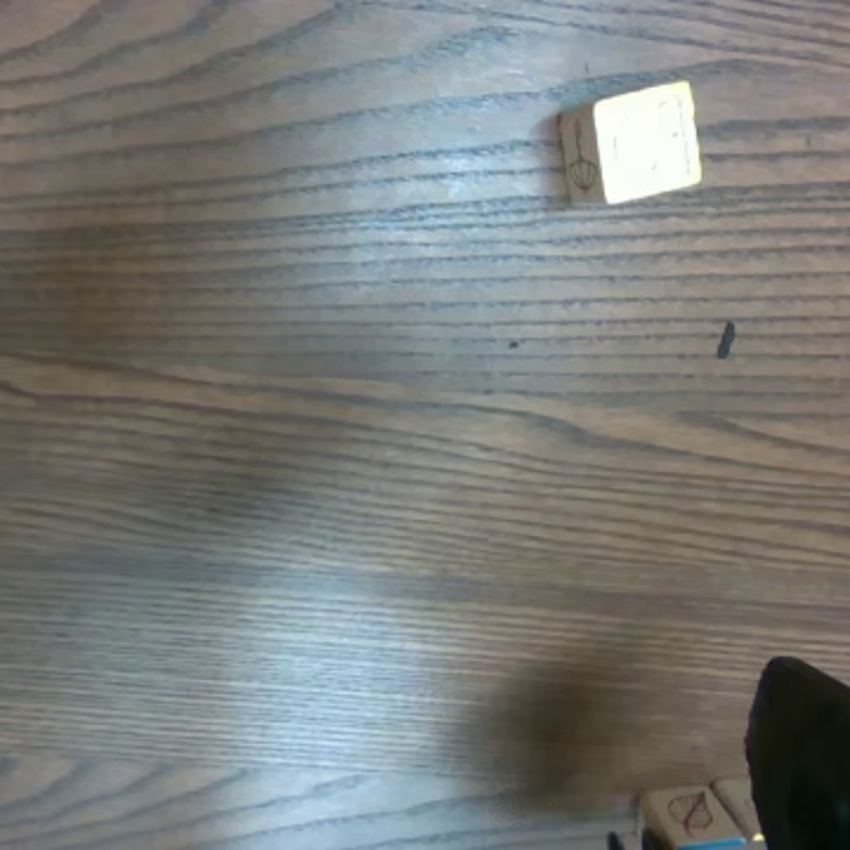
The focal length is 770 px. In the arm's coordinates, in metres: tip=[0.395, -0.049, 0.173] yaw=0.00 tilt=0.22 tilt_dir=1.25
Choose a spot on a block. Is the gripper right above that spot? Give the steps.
Block: at (629, 138)
Spot straight below the gripper: (302, 395)
Gap right in the image: about 0.095 m
Gap up in the image: about 0.084 m
Image right, in the arm's axes = (cos(yaw), sin(yaw)) = (cos(0.00), sin(0.00)) = (1.000, 0.000)
Image up, in the arm's axes = (-sin(yaw), cos(yaw)) = (0.000, 1.000)
Move = gap right * image right + gap up * image up = 0.095 * (1.000, 0.000) + 0.084 * (0.000, 1.000) = (0.095, 0.084) m
New position = tip + move = (0.395, -0.049) + (0.095, 0.084) = (0.490, 0.035) m
Distance to move = sqrt(0.095^2 + 0.084^2) = 0.127 m
Lined up (within 0.02 m)? 0.127 >= 0.02, so no
